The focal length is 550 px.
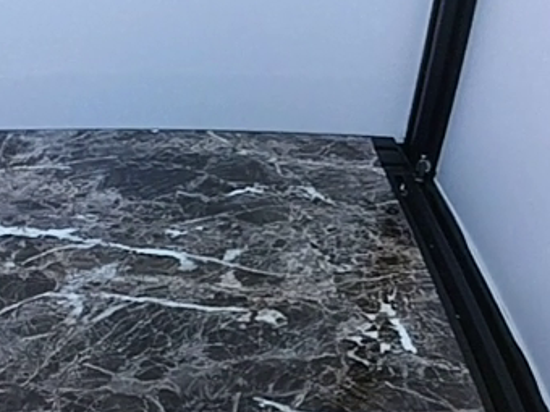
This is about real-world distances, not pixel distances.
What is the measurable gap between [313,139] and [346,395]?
0.263 metres

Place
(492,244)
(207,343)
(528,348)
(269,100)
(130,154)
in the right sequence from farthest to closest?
(269,100), (130,154), (492,244), (528,348), (207,343)

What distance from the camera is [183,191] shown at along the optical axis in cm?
39.3

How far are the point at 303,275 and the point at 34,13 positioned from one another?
1.055ft

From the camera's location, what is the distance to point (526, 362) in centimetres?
33.2

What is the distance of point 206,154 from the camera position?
0.438 metres

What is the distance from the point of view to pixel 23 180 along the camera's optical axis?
388 millimetres

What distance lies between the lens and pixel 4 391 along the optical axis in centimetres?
23.9

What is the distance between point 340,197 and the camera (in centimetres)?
40.5

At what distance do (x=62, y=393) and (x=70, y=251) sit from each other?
0.108 meters

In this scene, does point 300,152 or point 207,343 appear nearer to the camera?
point 207,343

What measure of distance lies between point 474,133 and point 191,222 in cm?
24.8

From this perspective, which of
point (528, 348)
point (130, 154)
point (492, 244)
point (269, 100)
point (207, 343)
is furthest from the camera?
point (269, 100)

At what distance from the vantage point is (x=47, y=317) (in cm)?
28.3

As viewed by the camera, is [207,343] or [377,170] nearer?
[207,343]

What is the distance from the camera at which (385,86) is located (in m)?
0.503

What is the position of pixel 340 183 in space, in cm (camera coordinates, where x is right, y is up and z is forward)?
(5.0, 1.7, 42.1)

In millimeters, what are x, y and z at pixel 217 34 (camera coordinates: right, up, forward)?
(-49, 148, 461)

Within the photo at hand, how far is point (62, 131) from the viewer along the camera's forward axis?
0.455 metres

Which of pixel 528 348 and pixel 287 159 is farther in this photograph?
pixel 287 159

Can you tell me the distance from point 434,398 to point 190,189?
0.223 meters

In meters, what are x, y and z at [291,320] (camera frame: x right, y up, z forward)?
(0.009, -0.063, 0.300)

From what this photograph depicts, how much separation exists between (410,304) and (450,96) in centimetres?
24.4
